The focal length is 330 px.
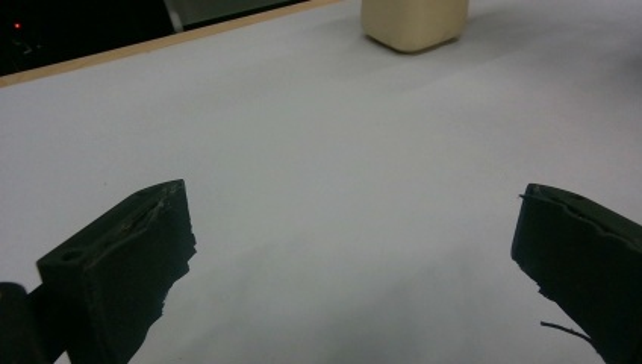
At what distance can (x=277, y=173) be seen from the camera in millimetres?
204

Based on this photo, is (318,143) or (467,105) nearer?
(318,143)

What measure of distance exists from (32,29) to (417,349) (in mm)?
1868

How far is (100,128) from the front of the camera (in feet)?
0.834

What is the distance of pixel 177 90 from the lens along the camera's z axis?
0.951ft

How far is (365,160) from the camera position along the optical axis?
8.18 inches

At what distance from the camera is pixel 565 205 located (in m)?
0.075

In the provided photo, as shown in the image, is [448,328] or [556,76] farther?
[556,76]

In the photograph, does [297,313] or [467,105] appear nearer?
[297,313]

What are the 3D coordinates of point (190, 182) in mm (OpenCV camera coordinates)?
(-81, 0, 203)

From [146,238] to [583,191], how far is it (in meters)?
0.211

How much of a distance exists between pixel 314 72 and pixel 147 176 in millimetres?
167

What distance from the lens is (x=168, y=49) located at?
1.180 ft

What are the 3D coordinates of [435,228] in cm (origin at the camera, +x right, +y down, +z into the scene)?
(5.8, 2.3, 16.7)

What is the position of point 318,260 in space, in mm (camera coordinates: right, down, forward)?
(-1, 37, 158)

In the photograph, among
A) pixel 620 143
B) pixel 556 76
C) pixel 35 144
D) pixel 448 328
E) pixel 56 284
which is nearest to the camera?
pixel 56 284

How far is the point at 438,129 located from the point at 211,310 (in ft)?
0.583

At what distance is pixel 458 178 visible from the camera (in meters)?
0.191

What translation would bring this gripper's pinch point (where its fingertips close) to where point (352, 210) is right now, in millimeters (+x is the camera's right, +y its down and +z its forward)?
(7, 8, 66)

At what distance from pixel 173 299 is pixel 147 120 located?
0.164 m

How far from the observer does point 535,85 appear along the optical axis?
0.258m

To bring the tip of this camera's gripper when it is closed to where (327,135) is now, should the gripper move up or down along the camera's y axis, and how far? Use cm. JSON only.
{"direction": "up", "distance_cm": 4.0}

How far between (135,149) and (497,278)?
9.28 inches

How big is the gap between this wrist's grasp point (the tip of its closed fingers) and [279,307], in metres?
0.062

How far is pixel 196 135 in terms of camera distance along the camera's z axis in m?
0.238

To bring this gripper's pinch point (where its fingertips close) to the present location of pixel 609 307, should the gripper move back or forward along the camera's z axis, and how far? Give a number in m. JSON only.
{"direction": "back", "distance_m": 0.047}

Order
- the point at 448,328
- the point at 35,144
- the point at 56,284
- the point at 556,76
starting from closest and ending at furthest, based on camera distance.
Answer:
the point at 56,284, the point at 448,328, the point at 35,144, the point at 556,76
